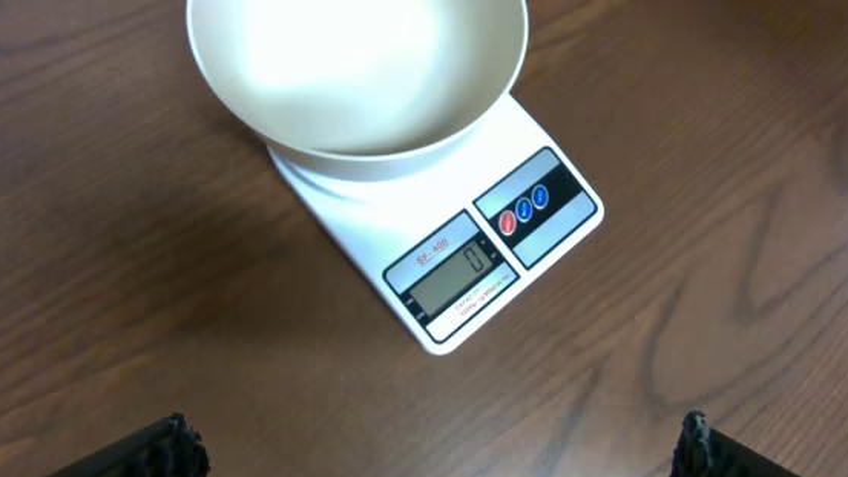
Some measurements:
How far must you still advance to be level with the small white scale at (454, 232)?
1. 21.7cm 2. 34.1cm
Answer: 1. 21.7cm
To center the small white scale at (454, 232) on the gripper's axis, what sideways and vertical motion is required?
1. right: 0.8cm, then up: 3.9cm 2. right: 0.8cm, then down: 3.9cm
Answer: 2. right: 0.8cm, then down: 3.9cm
